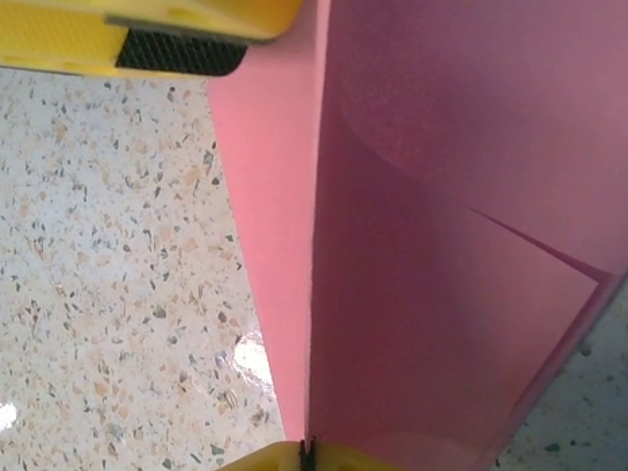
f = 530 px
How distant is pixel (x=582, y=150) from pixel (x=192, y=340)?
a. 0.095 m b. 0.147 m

a.

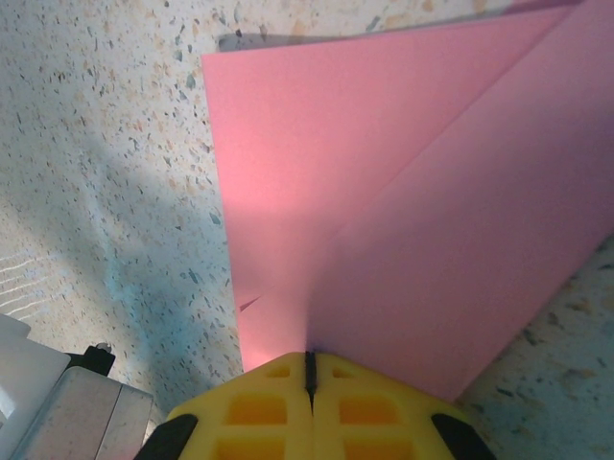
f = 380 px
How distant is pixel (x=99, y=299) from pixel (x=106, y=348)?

0.025 m

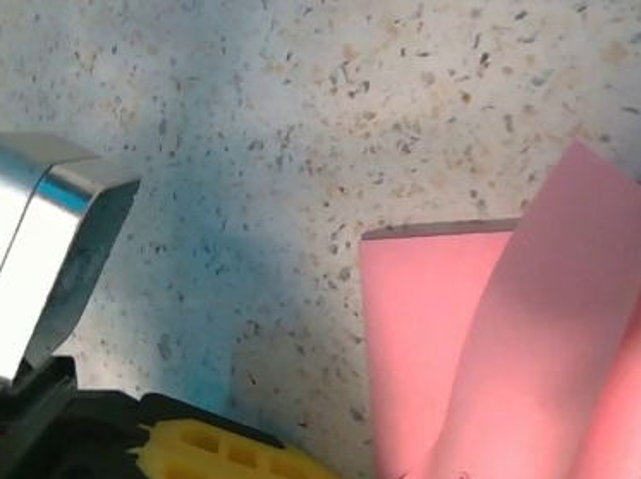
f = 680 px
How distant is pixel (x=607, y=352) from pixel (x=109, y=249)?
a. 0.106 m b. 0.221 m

a.

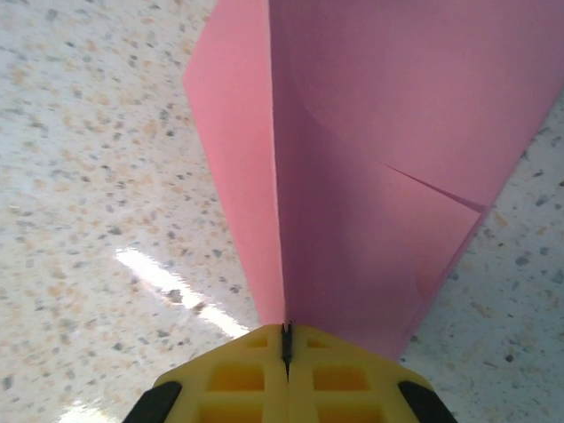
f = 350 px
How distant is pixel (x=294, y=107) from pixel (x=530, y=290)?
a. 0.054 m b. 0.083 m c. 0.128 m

b.

